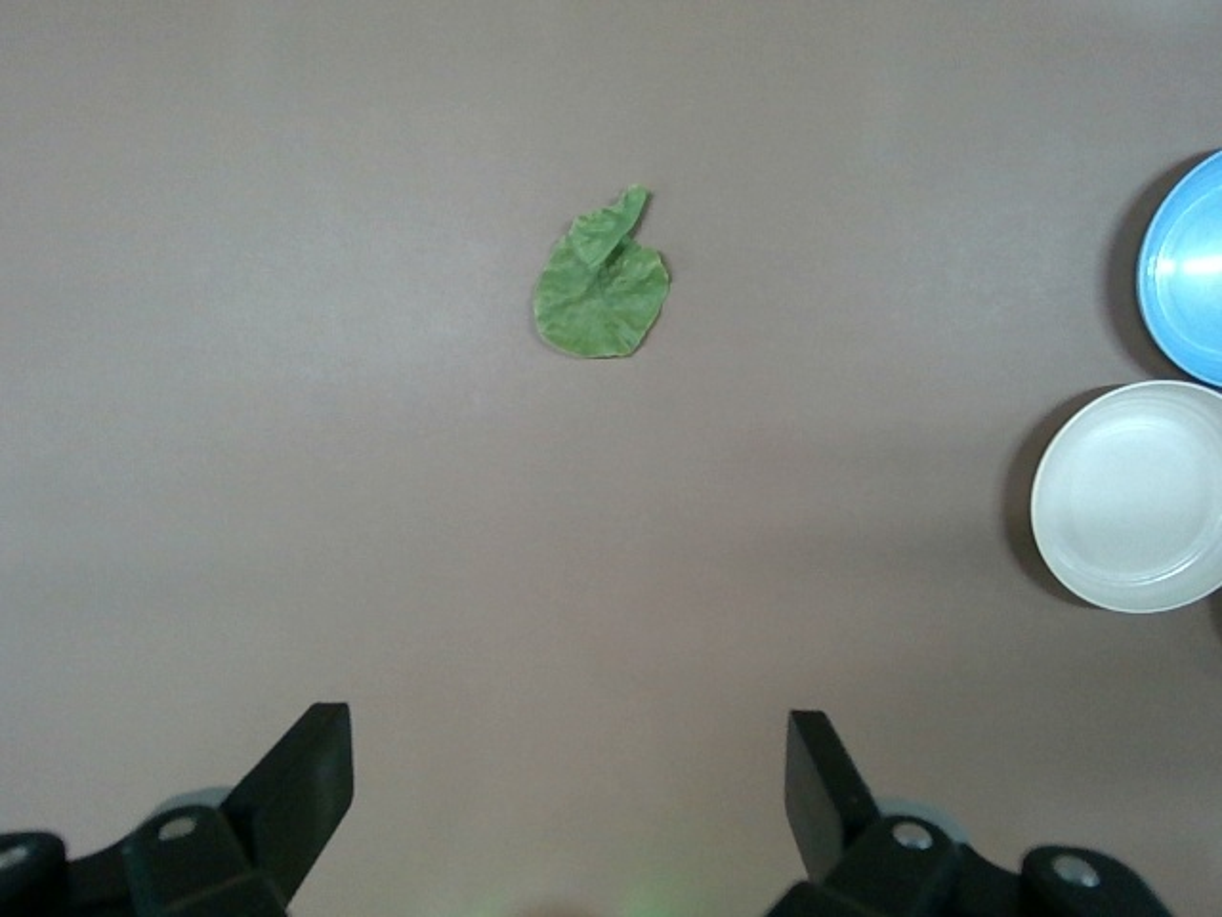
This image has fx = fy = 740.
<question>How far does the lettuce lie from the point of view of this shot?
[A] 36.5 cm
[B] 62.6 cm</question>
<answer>B</answer>
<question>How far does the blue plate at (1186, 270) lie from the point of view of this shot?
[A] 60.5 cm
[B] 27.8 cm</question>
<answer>A</answer>
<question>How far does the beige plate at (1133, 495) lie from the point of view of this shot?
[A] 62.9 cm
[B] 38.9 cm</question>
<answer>A</answer>
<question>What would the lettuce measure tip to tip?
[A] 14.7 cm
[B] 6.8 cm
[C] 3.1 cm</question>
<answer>A</answer>
